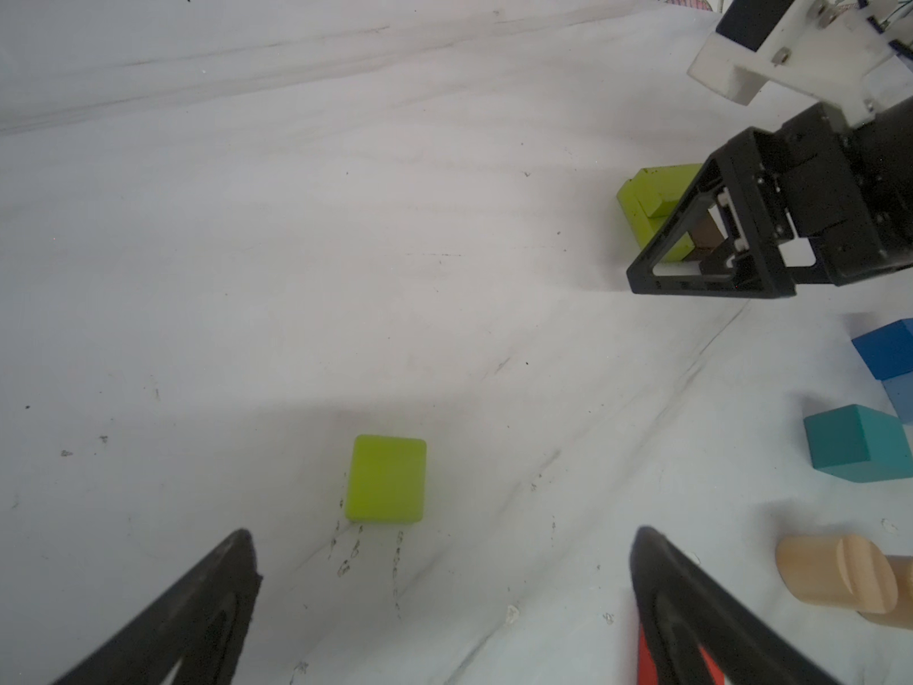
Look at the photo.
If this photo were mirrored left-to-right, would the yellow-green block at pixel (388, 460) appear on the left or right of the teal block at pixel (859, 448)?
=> Right.
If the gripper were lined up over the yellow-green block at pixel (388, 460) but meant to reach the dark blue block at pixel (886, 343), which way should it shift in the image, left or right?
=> Right.
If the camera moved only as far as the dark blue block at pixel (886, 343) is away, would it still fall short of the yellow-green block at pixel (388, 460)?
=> No.
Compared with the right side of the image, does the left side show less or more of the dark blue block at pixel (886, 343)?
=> Less.
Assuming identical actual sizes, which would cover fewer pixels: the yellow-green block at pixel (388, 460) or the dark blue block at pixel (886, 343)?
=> The dark blue block.
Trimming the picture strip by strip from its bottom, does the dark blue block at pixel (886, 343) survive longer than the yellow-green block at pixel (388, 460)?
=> Yes.
